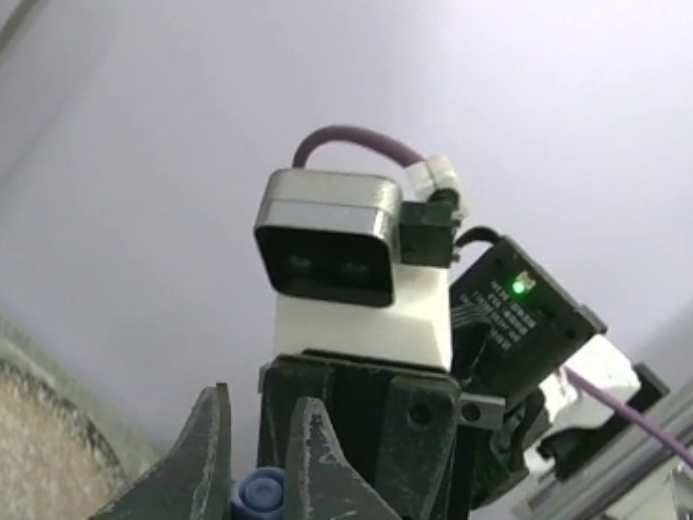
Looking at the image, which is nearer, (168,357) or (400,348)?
(400,348)

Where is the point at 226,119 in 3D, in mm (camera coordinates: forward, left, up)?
(756, 123, 142)

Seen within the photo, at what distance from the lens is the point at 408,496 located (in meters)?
0.207

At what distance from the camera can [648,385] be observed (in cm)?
53.3

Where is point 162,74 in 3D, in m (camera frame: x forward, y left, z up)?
(0.748, 0.186, 0.186)

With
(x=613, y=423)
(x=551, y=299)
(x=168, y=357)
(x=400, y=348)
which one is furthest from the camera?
(x=168, y=357)

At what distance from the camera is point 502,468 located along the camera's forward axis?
34.7 centimetres

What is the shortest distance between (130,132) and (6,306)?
24.2 cm

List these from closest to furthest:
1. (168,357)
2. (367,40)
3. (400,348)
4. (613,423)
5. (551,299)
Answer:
(400,348) → (551,299) → (613,423) → (367,40) → (168,357)

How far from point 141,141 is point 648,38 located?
0.510m

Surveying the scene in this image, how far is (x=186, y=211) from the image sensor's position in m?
0.774

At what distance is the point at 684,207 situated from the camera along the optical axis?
774mm

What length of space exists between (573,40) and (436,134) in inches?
6.13

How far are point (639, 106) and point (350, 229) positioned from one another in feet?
2.073

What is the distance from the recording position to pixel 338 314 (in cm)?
24.1

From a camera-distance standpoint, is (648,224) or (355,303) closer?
(355,303)

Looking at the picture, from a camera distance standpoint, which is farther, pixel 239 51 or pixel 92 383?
pixel 92 383

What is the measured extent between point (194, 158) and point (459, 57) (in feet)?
0.929

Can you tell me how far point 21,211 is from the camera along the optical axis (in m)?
0.774

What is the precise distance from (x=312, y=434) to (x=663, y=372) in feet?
2.554

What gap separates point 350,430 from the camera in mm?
227

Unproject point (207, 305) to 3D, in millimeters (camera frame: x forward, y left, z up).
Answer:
(793, 152, -50)

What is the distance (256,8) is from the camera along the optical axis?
0.736m
